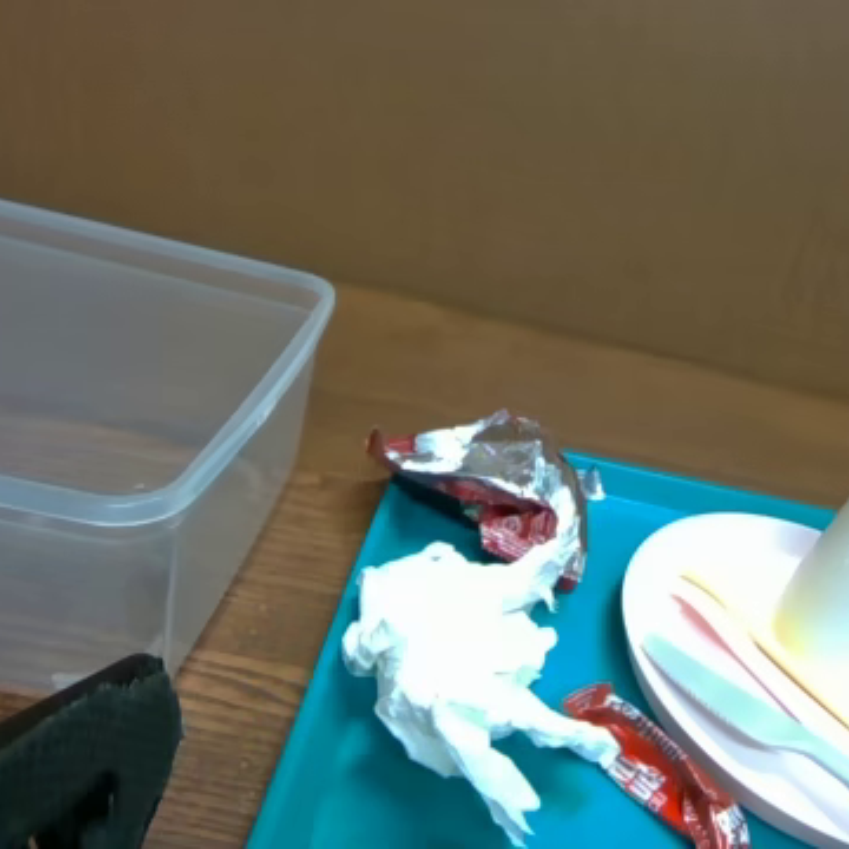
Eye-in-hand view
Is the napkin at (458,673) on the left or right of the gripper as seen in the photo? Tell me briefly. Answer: To bring the tool in line with the napkin at (458,673), nudge it left.
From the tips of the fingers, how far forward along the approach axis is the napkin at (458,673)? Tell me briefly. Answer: The approach-axis offset between the TCP and the napkin at (458,673) is 4.8 inches.
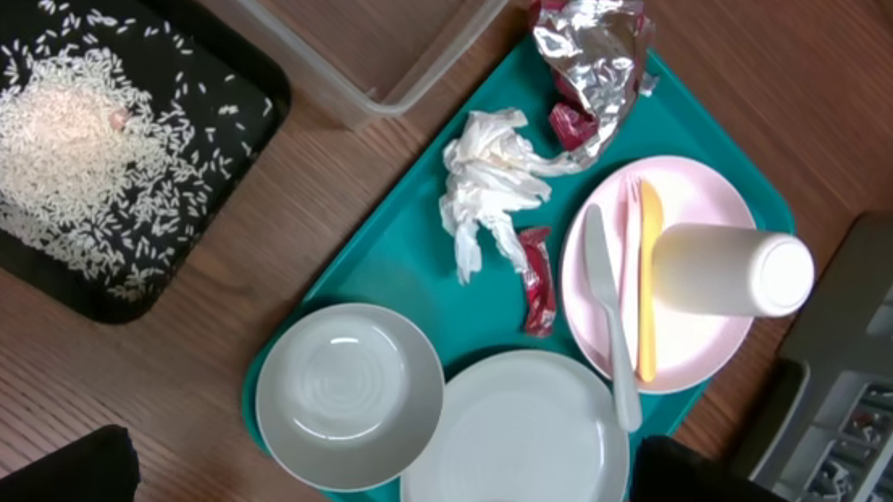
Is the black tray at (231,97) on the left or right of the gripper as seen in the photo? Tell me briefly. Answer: To bring the tool in line with the black tray at (231,97), nudge it left.
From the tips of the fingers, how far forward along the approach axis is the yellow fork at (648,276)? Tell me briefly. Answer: The approach-axis offset between the TCP and the yellow fork at (648,276) is 11.9 inches.
